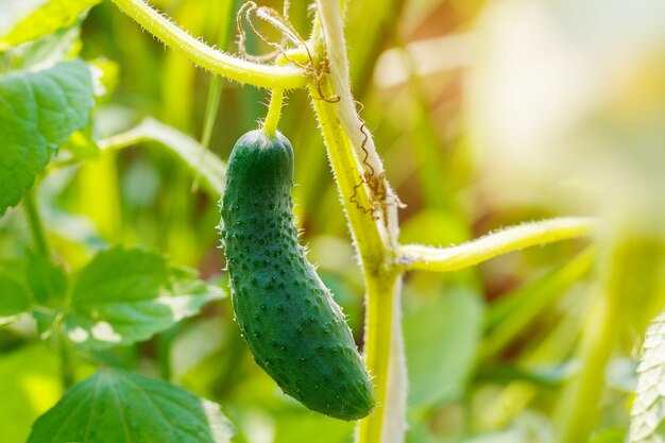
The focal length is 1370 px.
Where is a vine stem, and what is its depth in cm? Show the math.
Position in the image: (47, 254)
Opposite edges: (30, 190), (70, 386)
Span in pixels = √((70 - 30)² + (386 - 190)²) = 200 px
True span ≈ 8.0 cm
Distance = focal length × true span / span in pixels = 1370 × 8.0 / 200 = 54.8 cm
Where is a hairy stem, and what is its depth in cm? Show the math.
Position in the image: (494, 244)
Opposite edges: (403, 263), (594, 223)
Span in pixels = √((594 - 403)² + (263 - 223)²) = 195 px
True span ≈ 6.7 cm
Distance = focal length × true span / span in pixels = 1370 × 6.7 / 195 = 47.1 cm
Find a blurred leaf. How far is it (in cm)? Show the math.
Position in the image: (131, 299)
Opposite edges: (67, 313), (218, 288)
Span in pixels = √((218 - 67)² + (313 - 288)²) = 153 px
True span ≈ 5.9 cm
Distance = focal length × true span / span in pixels = 1370 × 5.9 / 153 = 52.8 cm
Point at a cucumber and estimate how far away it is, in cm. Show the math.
Position in the image: (285, 287)
Opposite edges: (236, 142), (334, 416)
Span in pixels = √((334 - 236)² + (416 - 142)²) = 291 px
True span ≈ 9.3 cm
Distance = focal length × true span / span in pixels = 1370 × 9.3 / 291 = 43.8 cm
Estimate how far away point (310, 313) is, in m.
0.436
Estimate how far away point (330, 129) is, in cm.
44.9
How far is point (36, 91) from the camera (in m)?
0.493
